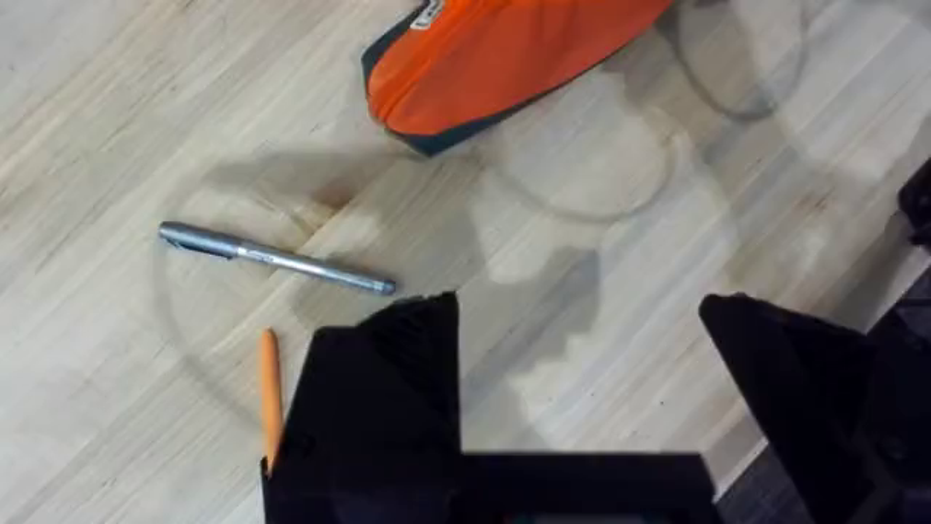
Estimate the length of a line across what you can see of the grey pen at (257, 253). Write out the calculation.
True size ≈ 14.3 cm
Opposite edges: (158, 230), (396, 287)
Size in the image = √((396 − 158)² + (287 − 230)²) = 245 px
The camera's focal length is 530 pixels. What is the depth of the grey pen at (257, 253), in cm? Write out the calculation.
Distance from the camera = focal length × true size / size in the image = 530 × 14.3 / 245 = 30.9 cm
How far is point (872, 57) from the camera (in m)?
0.413
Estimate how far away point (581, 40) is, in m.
0.282
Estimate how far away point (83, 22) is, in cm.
30.1
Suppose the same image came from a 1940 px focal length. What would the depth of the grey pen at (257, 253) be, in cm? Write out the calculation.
Distance from the camera = focal length × true size / size in the image = 1940 × 14.3 / 245 = 113.2 cm
